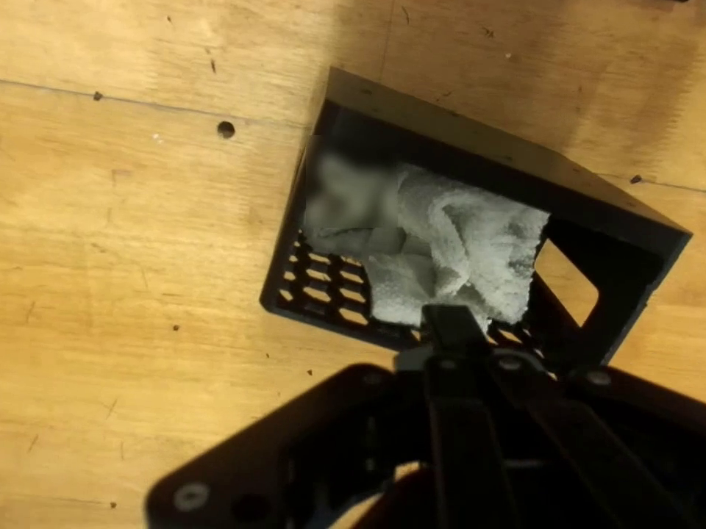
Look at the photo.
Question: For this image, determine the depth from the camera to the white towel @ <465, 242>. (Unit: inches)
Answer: 9.3

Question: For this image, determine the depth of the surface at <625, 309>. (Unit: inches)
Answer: 8.3

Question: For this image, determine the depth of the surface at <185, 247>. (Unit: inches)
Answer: 12.9

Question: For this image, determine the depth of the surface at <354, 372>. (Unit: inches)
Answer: 4.7

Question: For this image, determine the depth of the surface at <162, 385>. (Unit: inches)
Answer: 14.5

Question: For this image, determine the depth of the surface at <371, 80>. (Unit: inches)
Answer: 11.3

